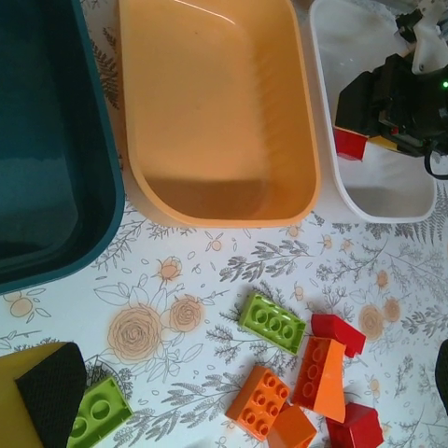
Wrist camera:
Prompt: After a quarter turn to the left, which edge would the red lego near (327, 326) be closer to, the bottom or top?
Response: top

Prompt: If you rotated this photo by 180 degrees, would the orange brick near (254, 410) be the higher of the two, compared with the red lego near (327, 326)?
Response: yes

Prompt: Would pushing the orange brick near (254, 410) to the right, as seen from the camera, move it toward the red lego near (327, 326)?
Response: yes

